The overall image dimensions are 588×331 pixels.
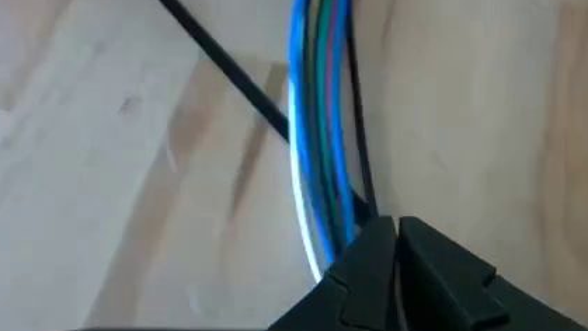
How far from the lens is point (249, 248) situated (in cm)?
12.0

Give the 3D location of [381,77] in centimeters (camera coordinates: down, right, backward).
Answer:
(-2.6, 2.6, -13.4)

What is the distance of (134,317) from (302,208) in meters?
0.05

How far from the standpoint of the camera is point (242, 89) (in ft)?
0.45

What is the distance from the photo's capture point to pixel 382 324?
0.06 meters

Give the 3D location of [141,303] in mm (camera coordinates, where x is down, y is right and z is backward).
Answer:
(34, -37, -118)

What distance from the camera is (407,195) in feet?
0.40

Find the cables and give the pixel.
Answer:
[326, 87]

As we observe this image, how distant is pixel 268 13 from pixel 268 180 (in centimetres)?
5.5

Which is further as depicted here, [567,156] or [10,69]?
[10,69]

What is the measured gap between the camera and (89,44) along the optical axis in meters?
0.14

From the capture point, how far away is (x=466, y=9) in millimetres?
140

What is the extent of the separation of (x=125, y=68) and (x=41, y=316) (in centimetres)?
7.0

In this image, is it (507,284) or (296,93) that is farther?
(296,93)

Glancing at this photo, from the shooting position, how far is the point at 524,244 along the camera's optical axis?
0.375 feet

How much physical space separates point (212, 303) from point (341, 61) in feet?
0.25

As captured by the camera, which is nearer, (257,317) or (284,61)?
(257,317)

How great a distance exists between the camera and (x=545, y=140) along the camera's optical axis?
12.3cm
